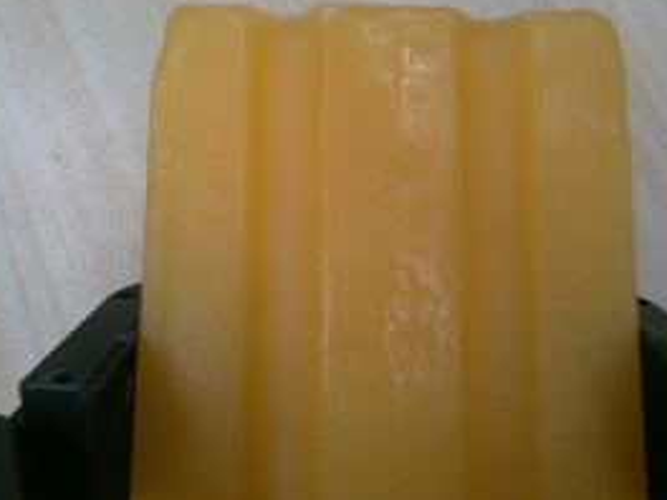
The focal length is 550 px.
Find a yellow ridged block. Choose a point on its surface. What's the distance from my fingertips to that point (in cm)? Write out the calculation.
Where the fingertips would meet: pixel (360, 301), depth ~ 11.2 cm
Yellow ridged block: pixel (390, 422), depth ~ 6.7 cm
Forward = object depth - fingertip depth = 6.7 - 11.2 = -4.5 cm
Right of the fingertips ~ 0.0 cm
Down from the fingertips ~ 1.2 cm
Distance = sqrt(forward**2 + right**2 + down**2) = sqrt((-4.5)**2 + 0.0**2 + 1.2**2) = 4.7 cm
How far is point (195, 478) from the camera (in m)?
0.07
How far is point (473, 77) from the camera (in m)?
0.09
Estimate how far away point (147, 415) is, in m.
0.07
